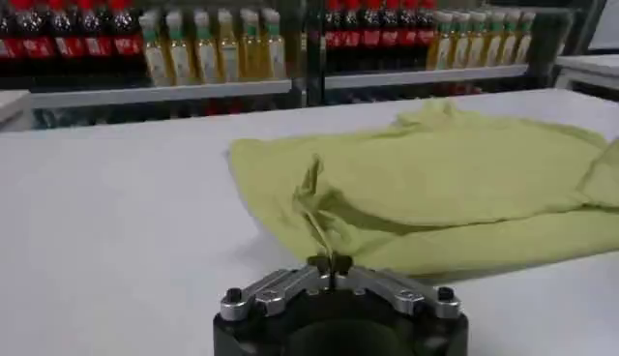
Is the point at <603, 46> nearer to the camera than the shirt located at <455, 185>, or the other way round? the shirt located at <455, 185>
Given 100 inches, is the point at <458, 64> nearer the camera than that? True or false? true
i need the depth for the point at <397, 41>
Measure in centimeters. approx. 109.5 centimeters
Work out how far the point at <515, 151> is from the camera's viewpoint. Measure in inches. approx. 16.7 inches
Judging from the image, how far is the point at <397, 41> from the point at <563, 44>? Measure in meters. approx. 0.633 meters
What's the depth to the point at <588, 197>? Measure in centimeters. approx. 32.3 centimeters
